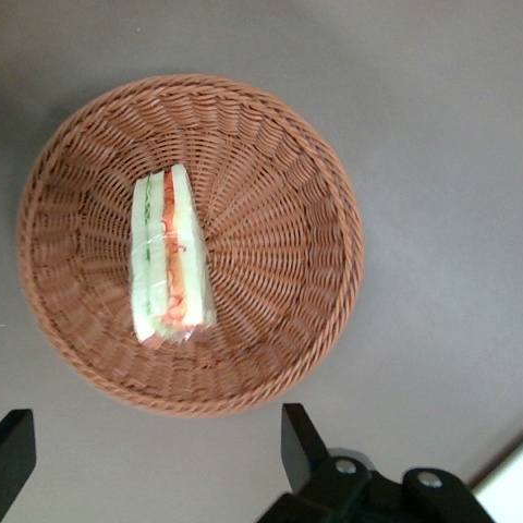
The depth at the sandwich is 31.4 cm.
The round reddish-brown wicker basket has a width of 29.2 cm.
From the viewpoint of this photo, the round reddish-brown wicker basket is 38.8 cm away.
